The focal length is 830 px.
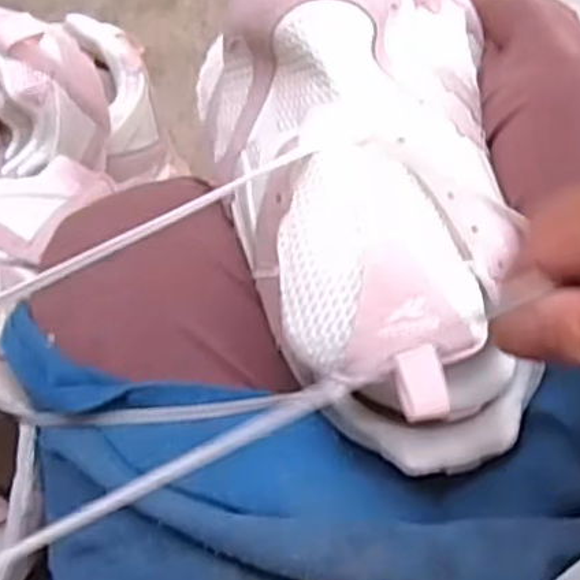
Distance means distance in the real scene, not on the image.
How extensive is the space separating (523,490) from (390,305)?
0.372 feet

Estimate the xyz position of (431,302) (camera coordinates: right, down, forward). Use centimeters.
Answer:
(5.5, 0.5, 32.2)

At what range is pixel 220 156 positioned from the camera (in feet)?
1.334

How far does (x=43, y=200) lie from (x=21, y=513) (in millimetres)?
188

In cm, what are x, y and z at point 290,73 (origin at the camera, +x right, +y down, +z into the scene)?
(0.0, -9.8, 36.9)

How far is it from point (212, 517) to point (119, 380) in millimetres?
68

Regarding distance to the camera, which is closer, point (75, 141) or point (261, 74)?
point (261, 74)

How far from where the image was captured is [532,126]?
1.259 feet

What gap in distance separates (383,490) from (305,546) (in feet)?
0.182

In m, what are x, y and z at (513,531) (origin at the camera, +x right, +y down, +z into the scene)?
(0.091, 0.097, 0.342)

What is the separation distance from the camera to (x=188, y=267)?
374mm

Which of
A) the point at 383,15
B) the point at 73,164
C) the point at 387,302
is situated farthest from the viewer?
the point at 73,164

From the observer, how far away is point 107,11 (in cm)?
84.6

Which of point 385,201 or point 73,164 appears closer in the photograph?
point 385,201

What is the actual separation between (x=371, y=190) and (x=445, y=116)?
0.077m

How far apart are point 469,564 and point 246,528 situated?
9.0 centimetres

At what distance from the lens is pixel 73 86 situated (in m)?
0.545

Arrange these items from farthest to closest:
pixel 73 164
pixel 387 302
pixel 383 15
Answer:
pixel 73 164, pixel 383 15, pixel 387 302

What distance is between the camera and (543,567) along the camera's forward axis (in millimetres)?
336

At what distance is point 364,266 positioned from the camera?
12.70 inches

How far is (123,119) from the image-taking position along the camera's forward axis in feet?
1.945

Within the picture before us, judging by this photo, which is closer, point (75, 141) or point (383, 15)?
point (383, 15)

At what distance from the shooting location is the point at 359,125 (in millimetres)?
355
